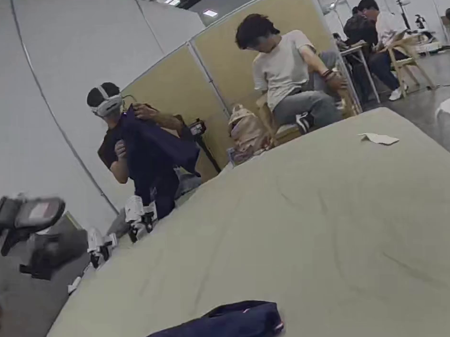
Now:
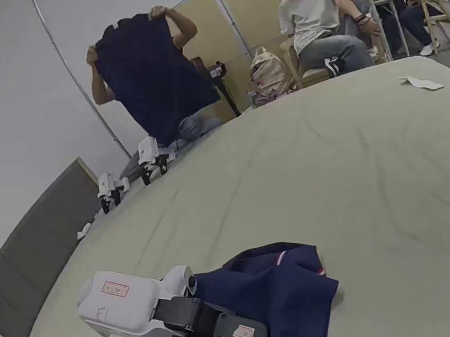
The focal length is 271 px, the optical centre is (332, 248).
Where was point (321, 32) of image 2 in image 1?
[292, 88]
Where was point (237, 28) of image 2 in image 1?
[214, 85]
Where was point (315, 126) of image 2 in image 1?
[283, 188]
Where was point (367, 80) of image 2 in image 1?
[331, 138]
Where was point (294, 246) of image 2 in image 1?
[258, 304]
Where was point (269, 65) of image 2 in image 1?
[245, 122]
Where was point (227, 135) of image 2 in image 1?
[206, 196]
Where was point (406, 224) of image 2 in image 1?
[354, 280]
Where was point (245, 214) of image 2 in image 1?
[222, 275]
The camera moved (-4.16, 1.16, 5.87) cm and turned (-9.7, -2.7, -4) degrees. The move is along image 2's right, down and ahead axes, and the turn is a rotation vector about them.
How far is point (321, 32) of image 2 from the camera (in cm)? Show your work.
Same point in image 1: (292, 88)
Lens distortion: too large to triangulate
Depth by eye ≈ 129.0 cm
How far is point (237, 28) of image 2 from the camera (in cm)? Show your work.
Same point in image 1: (214, 85)
Lens distortion: too large to triangulate
Depth by eye ≈ 150.4 cm
